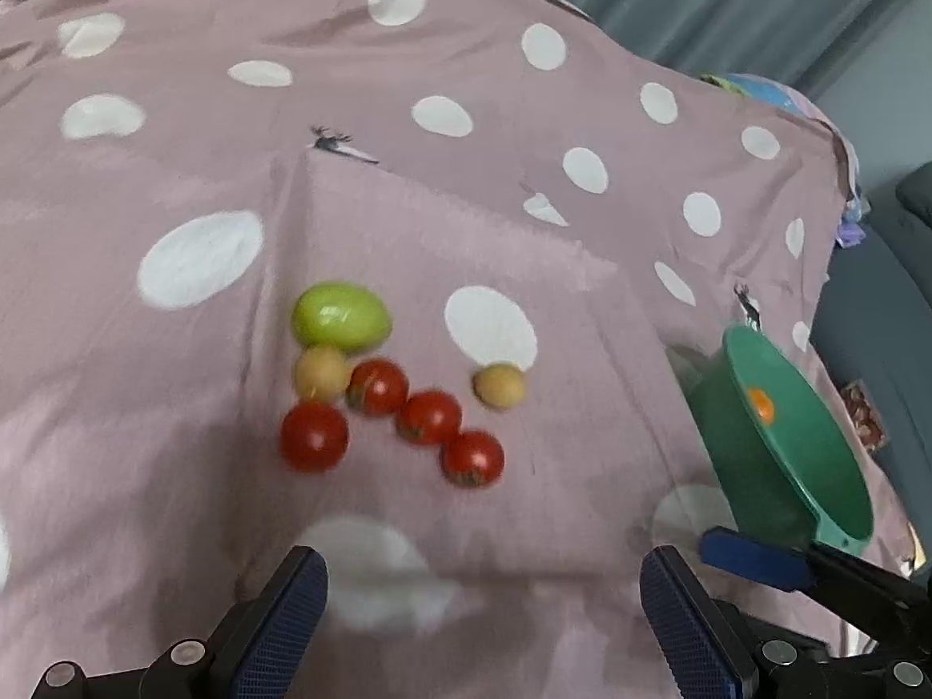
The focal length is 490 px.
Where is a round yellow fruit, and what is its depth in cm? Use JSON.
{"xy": [501, 383], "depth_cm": 26.2}
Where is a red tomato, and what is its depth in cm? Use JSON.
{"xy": [315, 431], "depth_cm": 18.5}
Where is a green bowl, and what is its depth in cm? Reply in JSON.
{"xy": [791, 478], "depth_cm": 25.2}
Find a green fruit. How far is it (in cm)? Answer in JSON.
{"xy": [341, 315], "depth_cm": 21.6}
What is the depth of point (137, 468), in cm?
14.0
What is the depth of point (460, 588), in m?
0.167
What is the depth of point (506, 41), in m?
0.474
